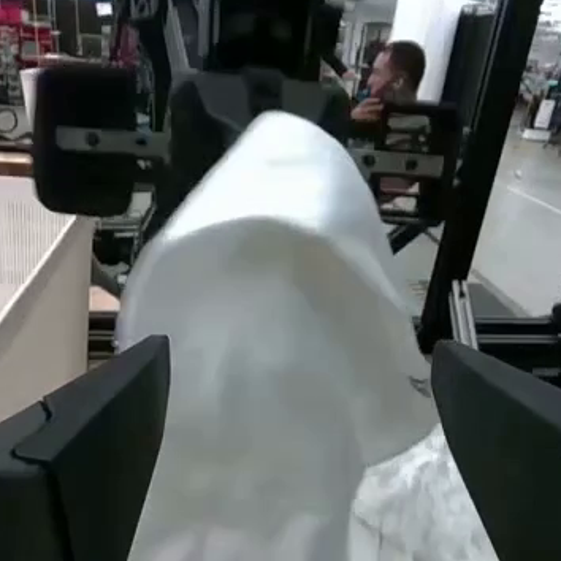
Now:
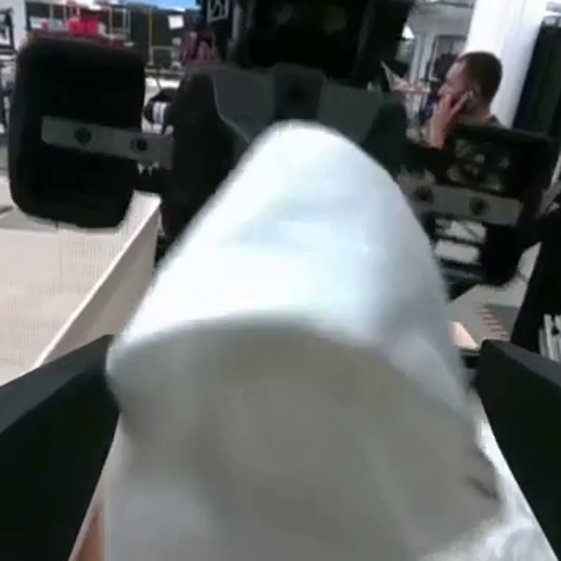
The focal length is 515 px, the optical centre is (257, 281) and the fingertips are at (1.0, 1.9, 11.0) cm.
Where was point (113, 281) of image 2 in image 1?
[46, 272]
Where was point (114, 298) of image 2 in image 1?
[49, 287]
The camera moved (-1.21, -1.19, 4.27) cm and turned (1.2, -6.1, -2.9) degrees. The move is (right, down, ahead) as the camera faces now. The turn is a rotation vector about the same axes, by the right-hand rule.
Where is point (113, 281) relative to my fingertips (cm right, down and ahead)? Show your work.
Match in image 1: (46, 272)
Lens distortion: small
Without the rotation = (46, 272) rotated by (-1.2, 6.1, 2.9) degrees = (108, 274)
Parallax in y = 274 − 281 = -7 px, too small to triangulate
Depth by eye ≈ 34.4 cm
Right of the camera = (x − centre x) × depth / focal length = (113 − 257) × 34.4 / 515 = -9.6 cm
Down from the camera = (y − centre y) × depth / focal length = (281 − 281) × 34.4 / 515 = 0.0 cm
Offset = (right, down, depth) − fingertips = (-9.6, 0.0, 34.4) − (1.0, 1.9, 11.0) = (-10.6, -1.9, 23.4) cm
Would the fingertips close on that exact spot? no
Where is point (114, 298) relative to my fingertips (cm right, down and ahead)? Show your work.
Match in image 1: (49, 287)
Lens distortion: small
Without the rotation = (49, 287) rotated by (-1.2, 6.1, 2.9) degrees = (110, 289)
Parallax in y = 289 − 298 = -9 px, too small to triangulate
Depth by eye ≈ 35.5 cm
Right of the camera = (x − centre x) × depth / focal length = (114 − 257) × 35.5 / 515 = -9.9 cm
Down from the camera = (y − centre y) × depth / focal length = (298 − 281) × 35.5 / 515 = 1.2 cm
Offset = (right, down, depth) − fingertips = (-9.9, 1.2, 35.5) − (1.0, 1.9, 11.0) = (-10.9, -0.7, 24.5) cm
Would the fingertips close on that exact spot? no
